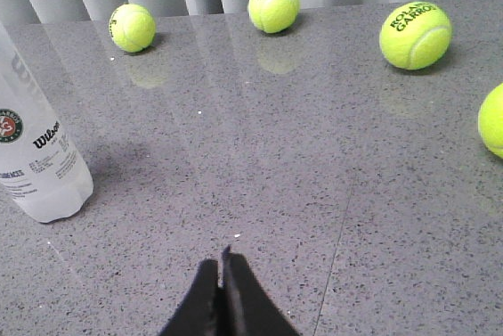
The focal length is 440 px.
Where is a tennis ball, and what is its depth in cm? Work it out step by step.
Position in the image: (417, 30)
Edge pixels: (401, 6), (430, 64)
Span in the image = sqrt((430 - 401)**2 + (64 - 6)**2) = 65 px
Physical span ~ 6.7 cm
Distance from the camera = focal length * physical span / span in the image = 440 * 6.7 / 65 = 45.4 cm
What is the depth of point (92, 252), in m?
0.385
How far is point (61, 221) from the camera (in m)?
0.427
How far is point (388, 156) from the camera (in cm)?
39.0
